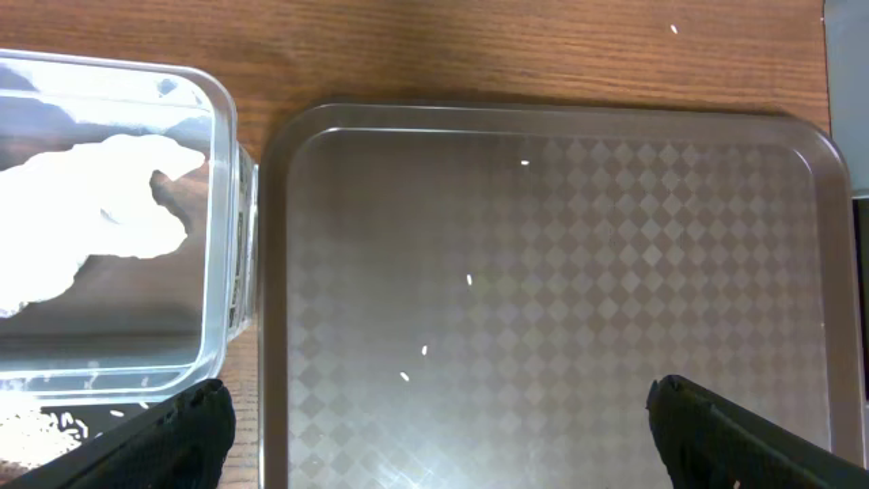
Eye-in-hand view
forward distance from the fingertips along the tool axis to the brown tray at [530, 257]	7.5 inches
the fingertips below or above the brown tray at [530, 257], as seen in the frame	below
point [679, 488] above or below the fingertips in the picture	below
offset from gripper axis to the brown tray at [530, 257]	right: 2.4 inches / down: 2.5 inches
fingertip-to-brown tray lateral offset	right: 2.4 inches
